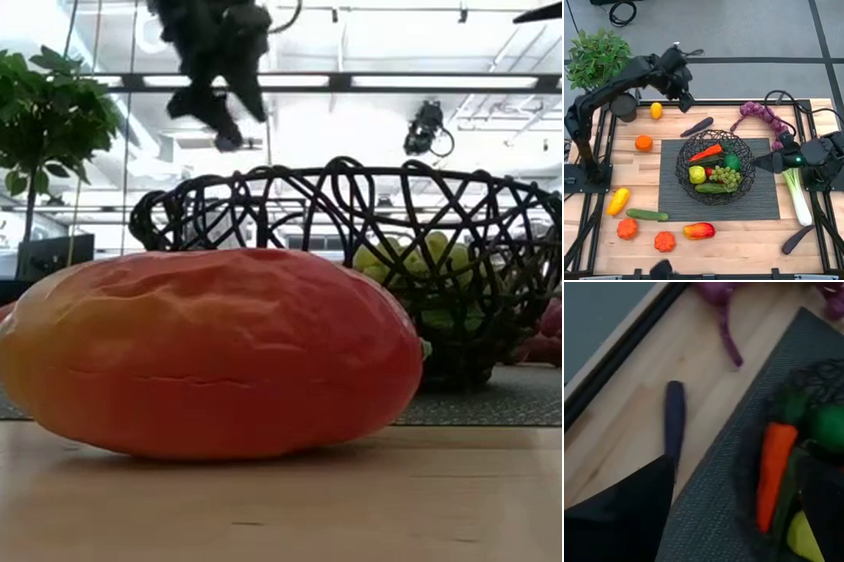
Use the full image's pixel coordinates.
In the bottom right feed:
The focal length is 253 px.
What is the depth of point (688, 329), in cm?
39.5
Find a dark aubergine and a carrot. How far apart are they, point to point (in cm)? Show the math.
Dark aubergine: at (673, 417), depth ≈ 33.7 cm
Carrot: at (774, 469), depth ≈ 32.6 cm
Gap in the image plane ≈ 14.7 cm
Depth gap = 33.7 - 32.6 = 1.1 cm
Total distance = √(gap in the image plane² + depth gap²) = √(14.7² + 1.1²) = 14.7 cm
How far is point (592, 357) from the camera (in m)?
0.353
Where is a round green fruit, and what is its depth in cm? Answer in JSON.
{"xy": [838, 427], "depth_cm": 33.2}
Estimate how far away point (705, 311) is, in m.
0.404
